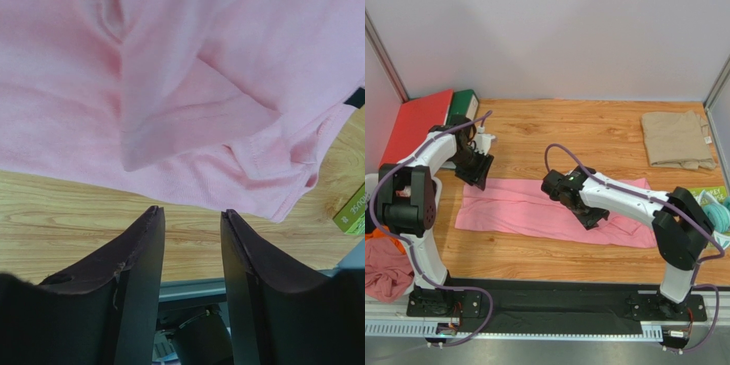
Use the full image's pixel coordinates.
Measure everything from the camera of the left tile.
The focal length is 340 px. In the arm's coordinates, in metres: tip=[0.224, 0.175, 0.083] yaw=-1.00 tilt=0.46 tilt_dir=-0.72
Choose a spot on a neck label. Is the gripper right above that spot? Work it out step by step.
Neck label: at (358, 98)
Going straight down, the gripper lands at: (156, 159)
Offset right in the picture ≈ 0.167 m
Offset up in the picture ≈ -0.018 m (measured in the arm's xy plane; from this camera angle, the point appears above the landing spot)
Picture right, in the arm's axes = (cos(yaw), sin(yaw)) = (cos(-1.00), sin(-1.00)) = (0.540, -0.841)
Picture up, in the arm's axes = (-sin(yaw), cos(yaw)) = (0.841, 0.540)
Move = offset right * picture right + offset up * picture up = 0.167 * (0.540, -0.841) + (-0.018) * (0.841, 0.540) = (0.075, -0.150) m
New position = tip + move = (0.224, 0.175) + (0.075, -0.150) = (0.299, 0.025) m
Distance to move = sqrt(0.075^2 + (-0.150)^2) = 0.168 m
Lined up (within 0.02 m)? 0.168 >= 0.02, so no
